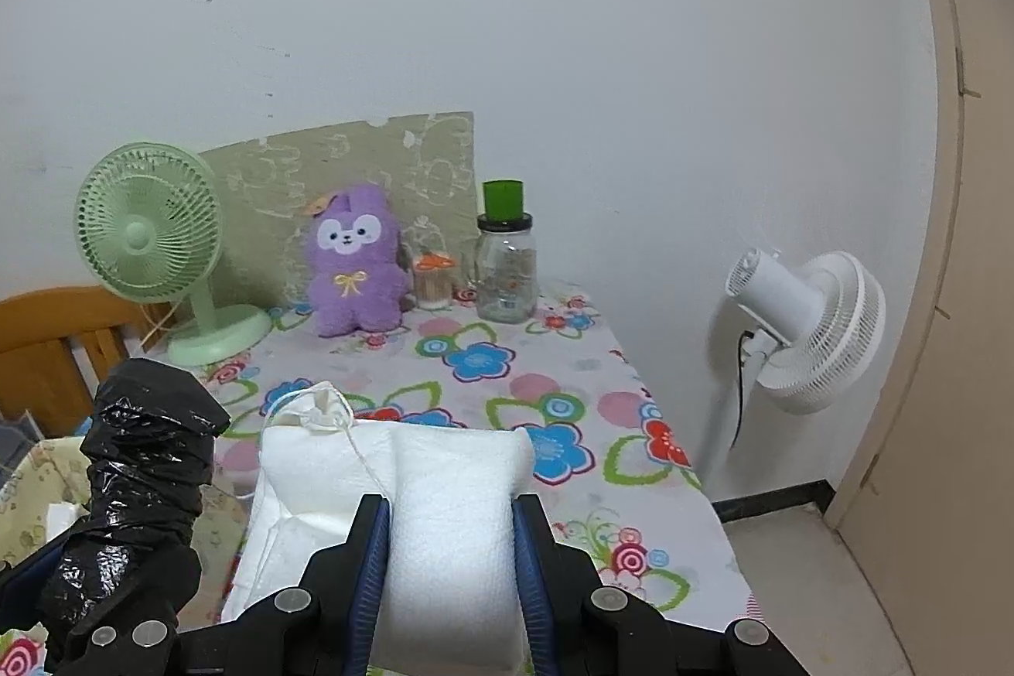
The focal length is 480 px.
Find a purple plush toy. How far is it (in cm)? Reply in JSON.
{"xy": [360, 283], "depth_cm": 61.7}
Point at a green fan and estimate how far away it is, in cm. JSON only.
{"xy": [149, 223], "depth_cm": 46.1}
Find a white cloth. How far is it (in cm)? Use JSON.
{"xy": [450, 615], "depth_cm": 10.5}
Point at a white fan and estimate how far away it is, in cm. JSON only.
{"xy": [820, 315], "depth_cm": 57.0}
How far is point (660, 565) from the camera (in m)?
0.302
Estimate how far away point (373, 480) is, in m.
0.127
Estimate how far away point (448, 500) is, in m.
0.117
